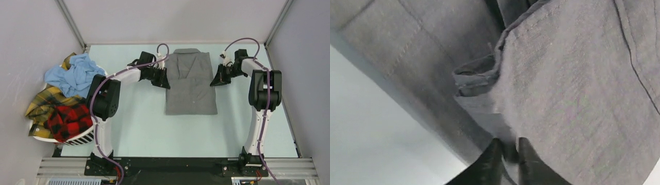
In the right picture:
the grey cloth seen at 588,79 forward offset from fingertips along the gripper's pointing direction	7.4 centimetres
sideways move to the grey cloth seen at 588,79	right by 6.2 centimetres
